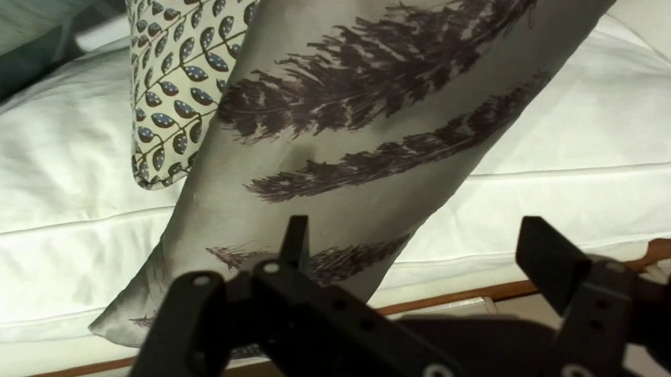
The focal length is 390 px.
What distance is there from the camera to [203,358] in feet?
0.271

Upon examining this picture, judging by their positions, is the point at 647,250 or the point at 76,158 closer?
the point at 76,158

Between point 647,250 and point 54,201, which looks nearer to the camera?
point 54,201

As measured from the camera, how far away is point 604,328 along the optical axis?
83mm

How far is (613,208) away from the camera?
0.430 m

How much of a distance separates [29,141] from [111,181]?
11.4 cm

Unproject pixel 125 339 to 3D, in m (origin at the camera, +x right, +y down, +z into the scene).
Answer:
(-0.215, 0.155, 0.397)

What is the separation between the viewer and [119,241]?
446mm

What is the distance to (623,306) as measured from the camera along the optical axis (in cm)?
9.0

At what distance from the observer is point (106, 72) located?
516mm

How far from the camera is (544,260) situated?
139mm

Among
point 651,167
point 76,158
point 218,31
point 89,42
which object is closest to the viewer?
point 218,31

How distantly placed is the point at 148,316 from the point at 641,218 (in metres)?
0.536

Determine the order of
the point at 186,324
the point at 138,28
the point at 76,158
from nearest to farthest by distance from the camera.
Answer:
the point at 186,324
the point at 138,28
the point at 76,158

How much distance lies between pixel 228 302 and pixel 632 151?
0.473 metres

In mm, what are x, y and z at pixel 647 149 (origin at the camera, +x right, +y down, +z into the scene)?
(337, -42, 419)

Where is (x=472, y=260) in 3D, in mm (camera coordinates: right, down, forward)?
(169, 89, 478)

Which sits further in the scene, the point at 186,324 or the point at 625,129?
the point at 625,129

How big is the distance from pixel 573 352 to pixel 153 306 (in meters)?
0.376

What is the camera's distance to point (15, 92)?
505 mm

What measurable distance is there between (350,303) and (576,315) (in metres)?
0.051

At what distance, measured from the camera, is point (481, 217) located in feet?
1.465

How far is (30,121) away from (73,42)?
11.7 cm
